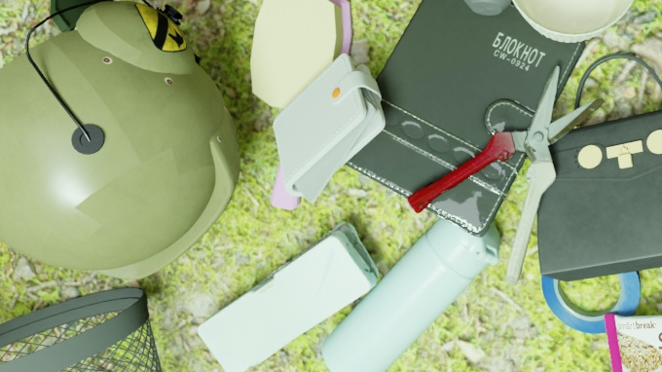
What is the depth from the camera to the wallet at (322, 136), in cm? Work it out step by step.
Edges: (376, 81), (279, 181)
Real size across the view ≈ 12.6 cm
Apparent size = √((376 - 279)² + (181 - 81)²) = 139 px
Focal length ≈ 890 px
Depth = focal length · real size / apparent size = 890 · 12.6 / 139 = 80.7 cm
